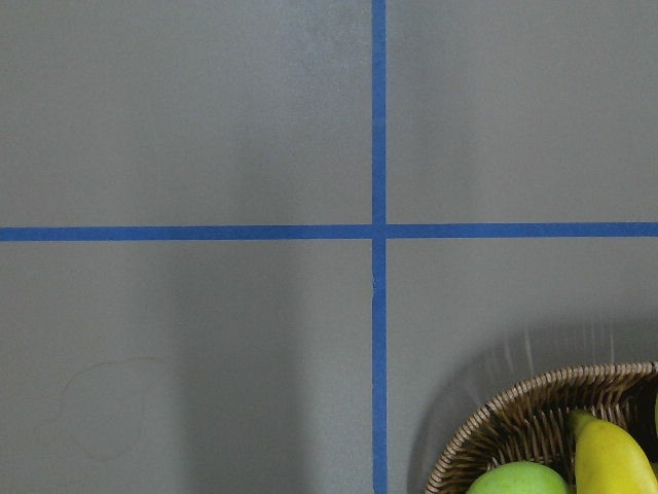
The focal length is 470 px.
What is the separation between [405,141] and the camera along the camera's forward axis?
1.104ft

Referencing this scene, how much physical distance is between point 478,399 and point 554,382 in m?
0.058

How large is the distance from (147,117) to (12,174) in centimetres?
10.7

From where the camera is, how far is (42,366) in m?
0.341

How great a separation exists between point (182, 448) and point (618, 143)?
0.375m

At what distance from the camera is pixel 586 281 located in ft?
1.086

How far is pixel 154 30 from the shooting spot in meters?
0.343

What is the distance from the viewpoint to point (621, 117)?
0.332 metres

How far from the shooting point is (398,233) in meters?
0.335

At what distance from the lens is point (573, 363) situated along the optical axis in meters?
0.330

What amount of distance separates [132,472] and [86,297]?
12.9 cm

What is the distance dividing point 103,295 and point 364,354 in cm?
19.1

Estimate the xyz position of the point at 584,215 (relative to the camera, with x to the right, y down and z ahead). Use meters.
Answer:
(0.179, -0.021, 0.332)

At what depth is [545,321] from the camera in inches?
13.04

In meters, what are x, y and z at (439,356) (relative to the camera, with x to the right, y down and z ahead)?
(0.077, 0.078, 0.333)

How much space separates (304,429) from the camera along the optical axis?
0.334m

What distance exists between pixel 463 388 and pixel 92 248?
282mm

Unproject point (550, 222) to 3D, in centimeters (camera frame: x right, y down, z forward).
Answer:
(15.5, -1.6, 33.2)
